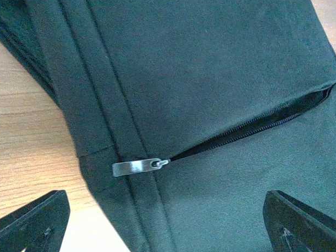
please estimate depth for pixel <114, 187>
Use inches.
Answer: around 6 inches
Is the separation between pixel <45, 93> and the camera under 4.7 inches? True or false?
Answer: false
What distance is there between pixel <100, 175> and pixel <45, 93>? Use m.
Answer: around 0.11 metres
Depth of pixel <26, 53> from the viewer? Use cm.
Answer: around 19 centimetres
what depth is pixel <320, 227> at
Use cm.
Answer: around 7 centimetres
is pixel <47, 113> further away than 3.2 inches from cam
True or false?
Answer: true
